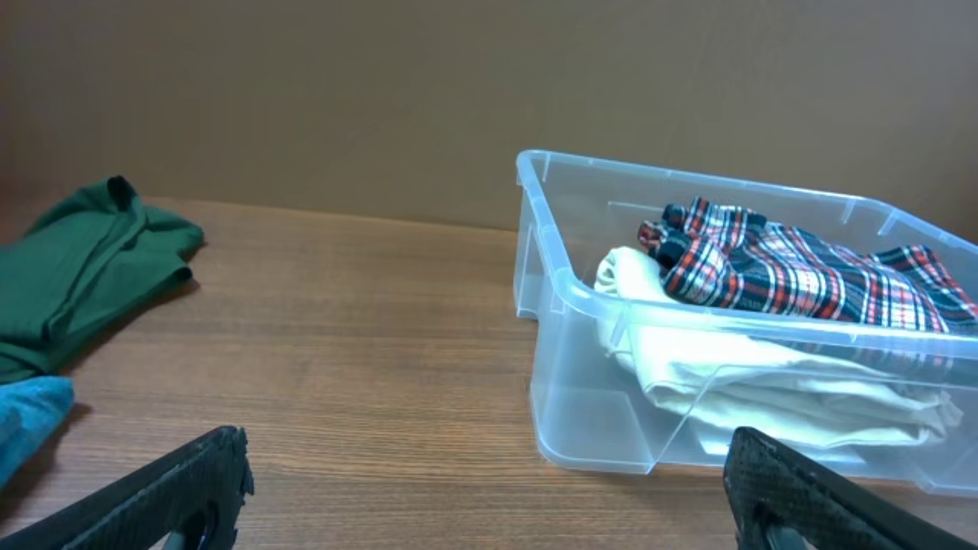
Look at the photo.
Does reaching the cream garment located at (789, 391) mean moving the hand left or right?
right

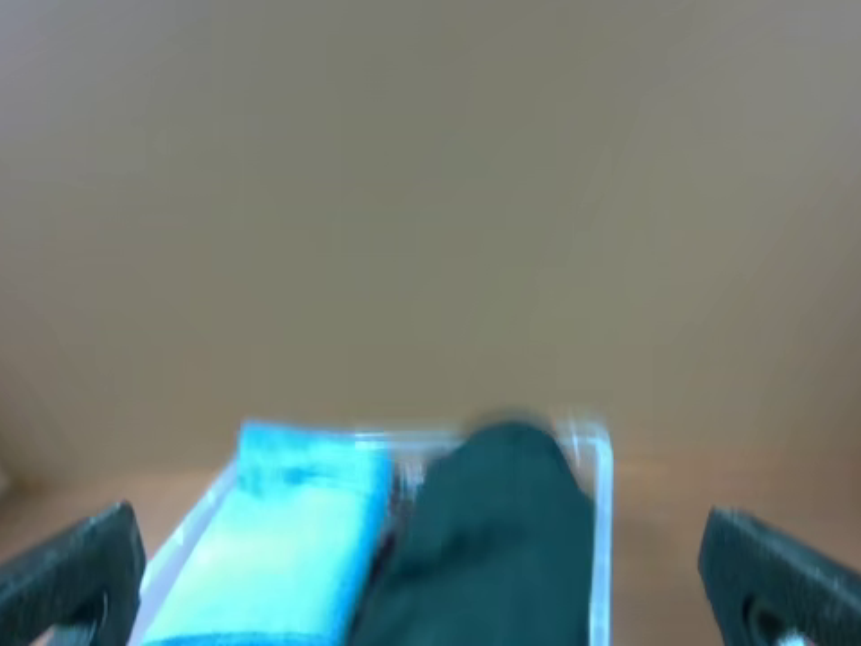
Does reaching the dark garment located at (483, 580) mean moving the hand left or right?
right

